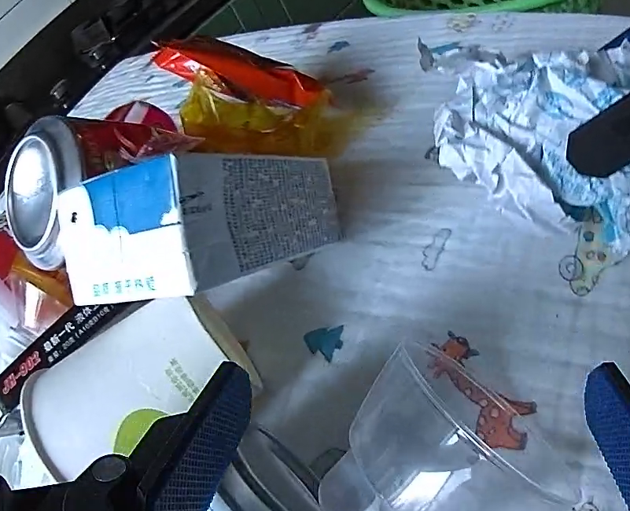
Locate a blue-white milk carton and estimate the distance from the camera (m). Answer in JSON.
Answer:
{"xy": [202, 227], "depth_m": 0.140}

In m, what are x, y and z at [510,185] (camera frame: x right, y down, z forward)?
(0.061, -0.022, 0.144)

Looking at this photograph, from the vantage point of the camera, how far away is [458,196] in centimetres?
21.0

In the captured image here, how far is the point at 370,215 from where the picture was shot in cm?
22.9

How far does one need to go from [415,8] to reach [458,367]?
50.3 centimetres

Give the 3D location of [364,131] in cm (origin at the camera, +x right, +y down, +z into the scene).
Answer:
(2.7, -7.1, 27.2)

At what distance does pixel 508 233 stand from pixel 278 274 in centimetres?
10.8

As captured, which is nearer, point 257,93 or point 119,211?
point 119,211

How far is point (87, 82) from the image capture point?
0.78 metres

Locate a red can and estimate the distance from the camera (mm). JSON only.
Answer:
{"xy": [45, 180], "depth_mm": 174}

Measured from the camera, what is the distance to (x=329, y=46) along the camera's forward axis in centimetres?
36.5

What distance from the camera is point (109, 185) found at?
144 mm

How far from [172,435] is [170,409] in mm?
65

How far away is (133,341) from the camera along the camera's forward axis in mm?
164

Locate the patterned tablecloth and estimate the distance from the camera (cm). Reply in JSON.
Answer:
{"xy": [493, 298], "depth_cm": 17.3}

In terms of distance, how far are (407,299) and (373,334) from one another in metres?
0.02

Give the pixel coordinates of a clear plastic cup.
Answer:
(438, 487)

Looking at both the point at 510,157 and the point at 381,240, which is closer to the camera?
the point at 510,157

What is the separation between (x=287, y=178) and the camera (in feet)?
0.61

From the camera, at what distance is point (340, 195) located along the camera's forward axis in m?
0.25
